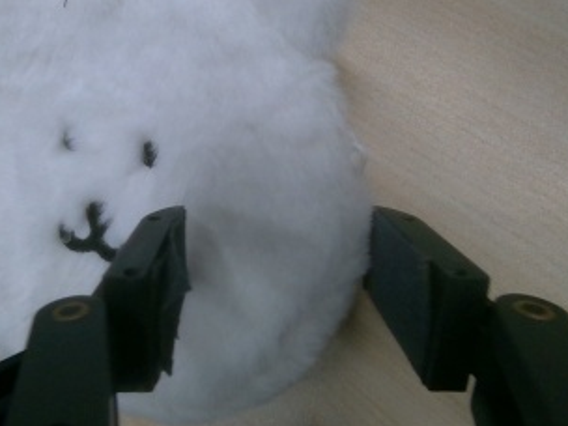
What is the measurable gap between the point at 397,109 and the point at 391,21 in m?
0.026

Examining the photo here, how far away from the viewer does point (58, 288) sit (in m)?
0.114

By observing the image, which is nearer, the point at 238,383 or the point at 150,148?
the point at 238,383

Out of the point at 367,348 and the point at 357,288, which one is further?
the point at 367,348

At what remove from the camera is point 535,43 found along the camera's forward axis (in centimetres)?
11.6

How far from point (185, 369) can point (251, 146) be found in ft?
0.185

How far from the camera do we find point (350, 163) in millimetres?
107

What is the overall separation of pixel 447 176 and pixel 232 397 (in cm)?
8.3

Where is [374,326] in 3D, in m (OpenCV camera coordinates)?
(0.025, 0.032, 0.118)

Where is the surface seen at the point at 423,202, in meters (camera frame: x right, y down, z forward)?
(0.039, -0.003, 0.120)

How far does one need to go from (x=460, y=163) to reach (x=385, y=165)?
0.020 meters

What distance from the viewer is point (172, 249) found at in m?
0.083

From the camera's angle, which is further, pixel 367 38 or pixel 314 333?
pixel 367 38

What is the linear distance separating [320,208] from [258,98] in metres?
0.033

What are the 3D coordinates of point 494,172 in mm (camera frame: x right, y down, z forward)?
(57, -11, 118)

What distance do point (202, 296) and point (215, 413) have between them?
30 mm

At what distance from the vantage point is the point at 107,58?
123 millimetres

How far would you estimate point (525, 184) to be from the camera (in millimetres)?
116

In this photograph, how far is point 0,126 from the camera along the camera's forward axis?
0.133 metres

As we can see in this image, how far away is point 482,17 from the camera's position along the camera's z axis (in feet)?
0.386

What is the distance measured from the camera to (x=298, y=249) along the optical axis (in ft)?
0.315
